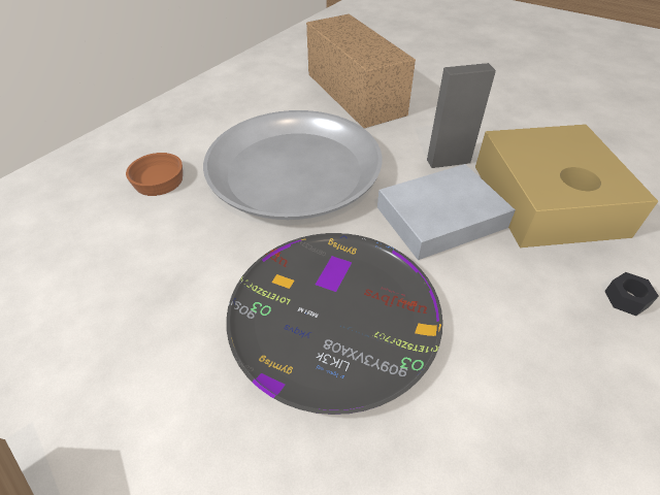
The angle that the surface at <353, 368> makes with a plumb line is 90 deg.
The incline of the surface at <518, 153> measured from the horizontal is 0 deg.
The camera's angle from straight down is 43 deg.
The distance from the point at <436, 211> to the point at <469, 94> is 4.3 in.
